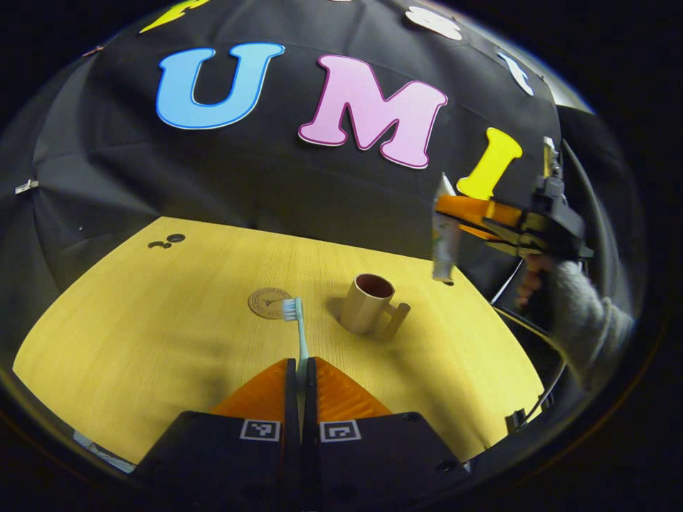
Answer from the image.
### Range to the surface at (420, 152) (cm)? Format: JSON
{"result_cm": 54.8}

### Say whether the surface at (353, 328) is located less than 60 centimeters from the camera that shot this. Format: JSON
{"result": true}

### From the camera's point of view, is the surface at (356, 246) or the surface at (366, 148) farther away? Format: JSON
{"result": "surface at (356, 246)"}

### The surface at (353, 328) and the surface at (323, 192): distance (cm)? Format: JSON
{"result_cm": 41.1}

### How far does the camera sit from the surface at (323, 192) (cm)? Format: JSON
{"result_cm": 60.4}

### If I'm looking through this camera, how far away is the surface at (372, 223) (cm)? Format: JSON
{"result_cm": 69.5}

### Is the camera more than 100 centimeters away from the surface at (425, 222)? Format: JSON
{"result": false}

